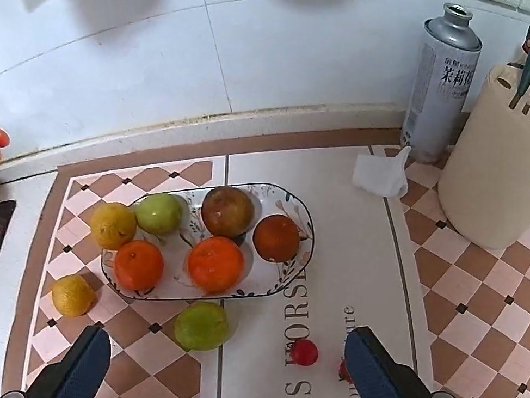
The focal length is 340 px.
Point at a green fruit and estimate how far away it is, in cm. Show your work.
Position in the image: (202, 325)
Edge pixels: (173, 333), (228, 320)
Apparent size = sqrt((228 - 173)**2 + (333 - 320)**2) = 57 px
Real size ~ 6.1 cm
Distance = focal length * real size / apparent size = 340 * 6.1 / 57 = 36.4 cm
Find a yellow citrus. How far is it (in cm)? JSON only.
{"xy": [72, 295], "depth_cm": 39.5}
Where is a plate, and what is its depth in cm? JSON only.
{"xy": [300, 218], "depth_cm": 41.4}
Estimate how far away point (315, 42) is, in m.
0.379
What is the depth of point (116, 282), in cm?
41.0
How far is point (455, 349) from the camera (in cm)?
31.5
